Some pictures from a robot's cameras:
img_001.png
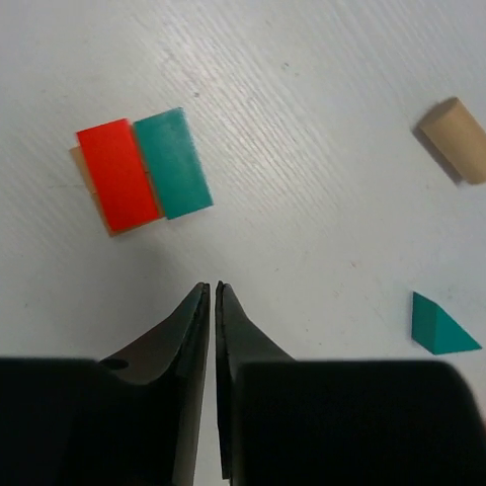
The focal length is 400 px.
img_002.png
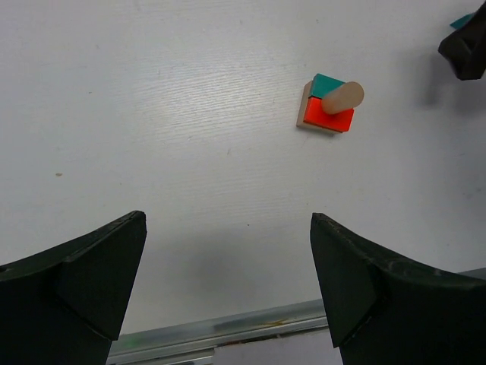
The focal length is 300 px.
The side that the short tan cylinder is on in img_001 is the right.
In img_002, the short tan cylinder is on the right.
